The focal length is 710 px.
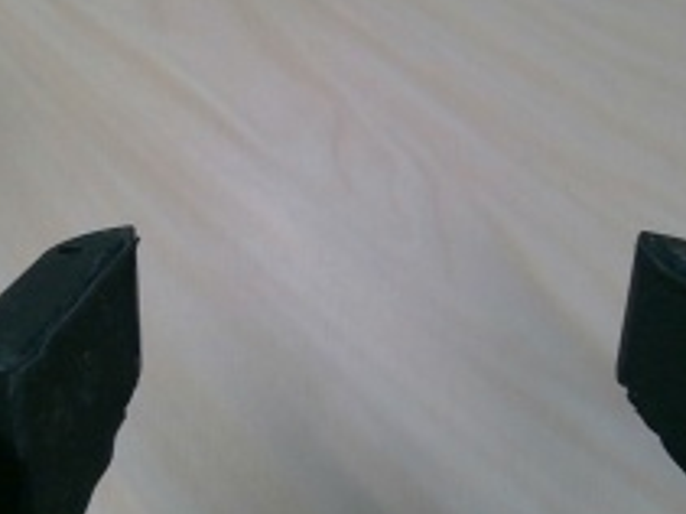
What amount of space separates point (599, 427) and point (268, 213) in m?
0.106

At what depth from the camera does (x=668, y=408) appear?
87 mm

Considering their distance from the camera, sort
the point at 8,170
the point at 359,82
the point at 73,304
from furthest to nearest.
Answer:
the point at 359,82, the point at 8,170, the point at 73,304

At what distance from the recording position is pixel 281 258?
201mm

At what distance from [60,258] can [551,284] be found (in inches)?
5.76

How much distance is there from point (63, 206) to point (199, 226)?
0.142ft

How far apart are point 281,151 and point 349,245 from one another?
0.042 m

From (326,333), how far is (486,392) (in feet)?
0.141

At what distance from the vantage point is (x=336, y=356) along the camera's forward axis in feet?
0.608

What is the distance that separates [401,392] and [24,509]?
123mm

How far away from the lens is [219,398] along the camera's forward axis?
0.177 metres

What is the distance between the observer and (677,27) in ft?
0.852

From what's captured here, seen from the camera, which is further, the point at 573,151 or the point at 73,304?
the point at 573,151

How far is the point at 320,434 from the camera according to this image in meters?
0.174

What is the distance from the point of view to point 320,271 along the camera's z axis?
0.199 meters

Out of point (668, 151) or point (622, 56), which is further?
point (622, 56)

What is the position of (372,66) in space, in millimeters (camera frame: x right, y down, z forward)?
(10, -67, 246)

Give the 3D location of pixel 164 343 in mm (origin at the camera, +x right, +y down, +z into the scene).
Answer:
(-47, 22, 186)

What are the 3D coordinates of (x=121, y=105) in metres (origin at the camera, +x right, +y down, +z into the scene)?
(-0.075, -0.052, 0.235)

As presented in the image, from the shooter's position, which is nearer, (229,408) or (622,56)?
(229,408)

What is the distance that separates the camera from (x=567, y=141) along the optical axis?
0.228m

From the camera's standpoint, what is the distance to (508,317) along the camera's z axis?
192 millimetres

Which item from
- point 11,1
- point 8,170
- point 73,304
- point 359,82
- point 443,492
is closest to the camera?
point 73,304
